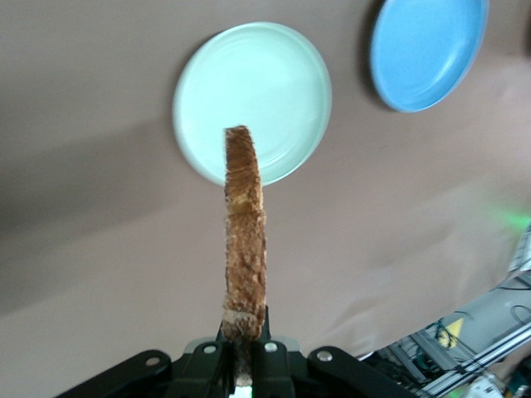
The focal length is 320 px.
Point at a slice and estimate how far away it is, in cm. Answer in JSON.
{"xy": [244, 224], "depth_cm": 12.4}
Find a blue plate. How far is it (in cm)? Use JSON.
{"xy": [429, 50], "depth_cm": 47.2}
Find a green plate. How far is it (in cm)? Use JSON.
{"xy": [282, 75], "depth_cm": 40.2}
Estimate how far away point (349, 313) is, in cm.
73.0
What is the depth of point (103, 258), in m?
0.425
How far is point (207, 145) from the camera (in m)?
0.401
